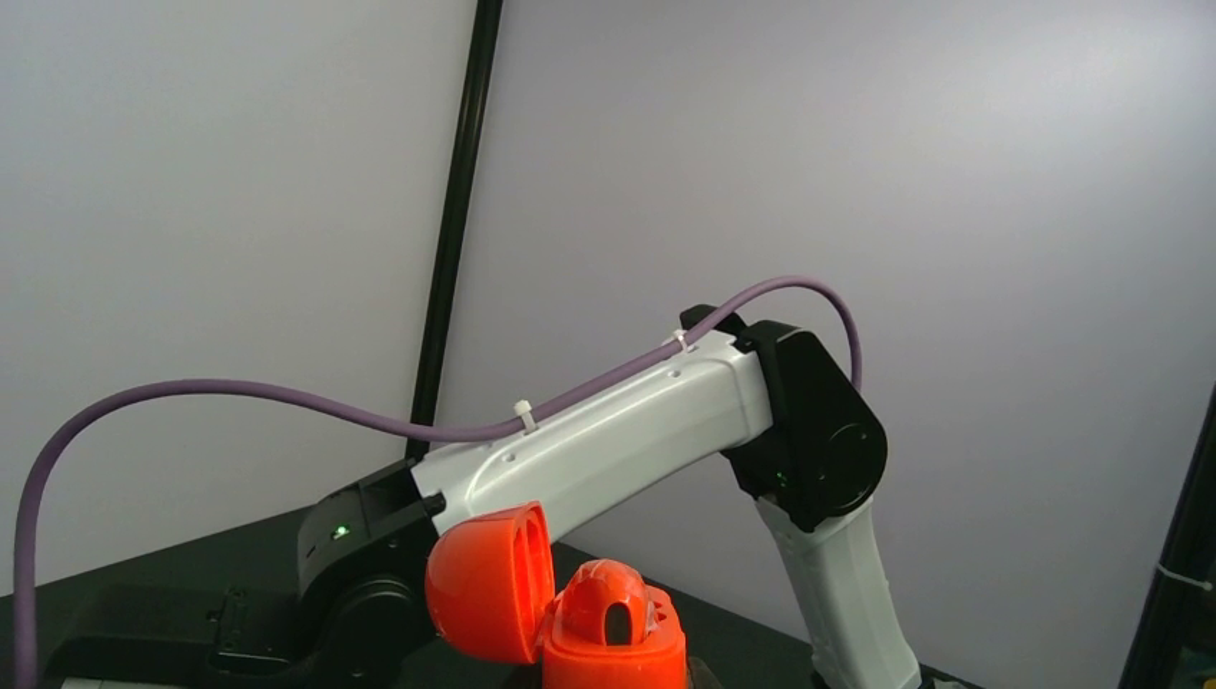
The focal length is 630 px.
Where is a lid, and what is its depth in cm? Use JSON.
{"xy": [492, 592], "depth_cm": 8.5}
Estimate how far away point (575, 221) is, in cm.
96.4
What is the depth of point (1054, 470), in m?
0.704
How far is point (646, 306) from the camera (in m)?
0.919
